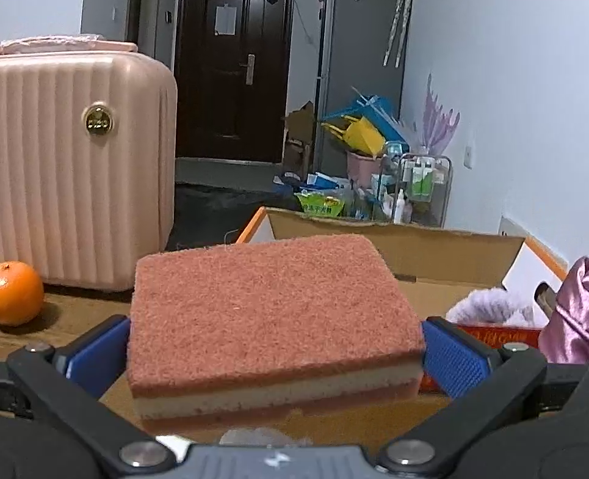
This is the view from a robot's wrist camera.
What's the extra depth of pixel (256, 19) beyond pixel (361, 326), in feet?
About 13.5 feet
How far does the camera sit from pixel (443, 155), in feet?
About 6.5 feet
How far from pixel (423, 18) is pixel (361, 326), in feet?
About 8.9 feet
